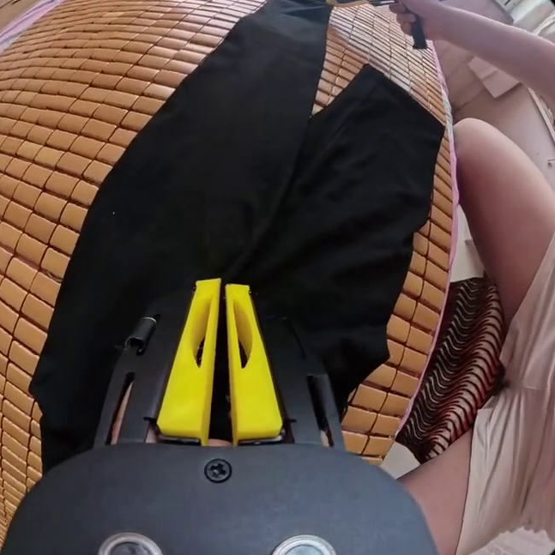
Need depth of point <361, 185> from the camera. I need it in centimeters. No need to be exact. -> 26 cm or so.
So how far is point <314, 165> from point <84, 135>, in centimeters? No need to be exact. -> approx 28 cm
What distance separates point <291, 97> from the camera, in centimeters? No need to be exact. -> Its depth is about 26 cm.
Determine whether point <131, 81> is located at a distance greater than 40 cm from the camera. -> nope
